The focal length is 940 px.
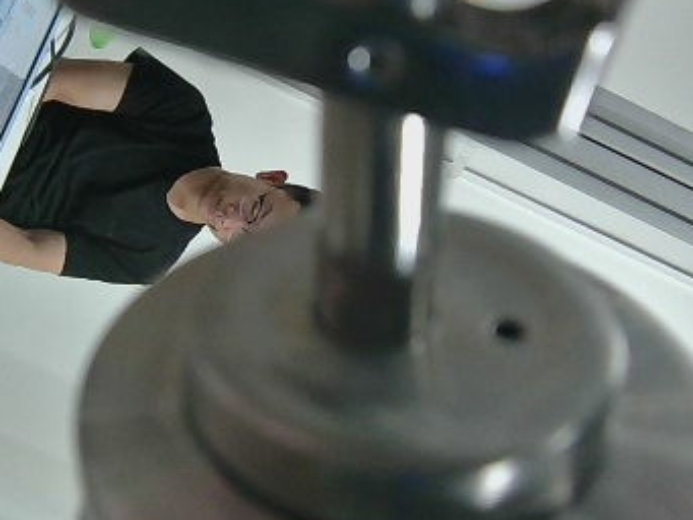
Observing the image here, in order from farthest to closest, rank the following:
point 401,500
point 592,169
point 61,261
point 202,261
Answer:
point 61,261
point 592,169
point 202,261
point 401,500

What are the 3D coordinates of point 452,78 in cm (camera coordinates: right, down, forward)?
(1.2, -2.1, 11.0)

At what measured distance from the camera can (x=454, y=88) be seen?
111 mm

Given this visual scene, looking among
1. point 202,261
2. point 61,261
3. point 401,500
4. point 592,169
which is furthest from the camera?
point 61,261

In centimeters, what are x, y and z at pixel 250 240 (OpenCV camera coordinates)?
(-1.4, -0.3, 14.1)

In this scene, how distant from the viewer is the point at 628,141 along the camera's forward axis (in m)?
0.584

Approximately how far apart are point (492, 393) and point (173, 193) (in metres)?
1.820

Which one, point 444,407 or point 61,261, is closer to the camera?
point 444,407

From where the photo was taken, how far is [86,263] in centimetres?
187.6

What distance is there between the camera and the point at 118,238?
74.01 inches

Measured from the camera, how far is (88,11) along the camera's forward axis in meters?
0.117

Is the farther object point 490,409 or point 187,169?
point 187,169

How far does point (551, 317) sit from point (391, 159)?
3.3 centimetres

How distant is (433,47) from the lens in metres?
0.108

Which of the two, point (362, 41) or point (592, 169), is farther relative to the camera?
point (592, 169)

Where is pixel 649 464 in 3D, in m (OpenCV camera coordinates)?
(0.037, 0.025, 0.122)

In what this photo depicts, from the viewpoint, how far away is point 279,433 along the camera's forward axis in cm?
11.2

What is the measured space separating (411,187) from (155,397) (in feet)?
0.143

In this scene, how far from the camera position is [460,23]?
10.9cm

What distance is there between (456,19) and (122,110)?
69.72 inches

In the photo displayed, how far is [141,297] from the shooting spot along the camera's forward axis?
0.460ft

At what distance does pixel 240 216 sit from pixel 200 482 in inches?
69.36
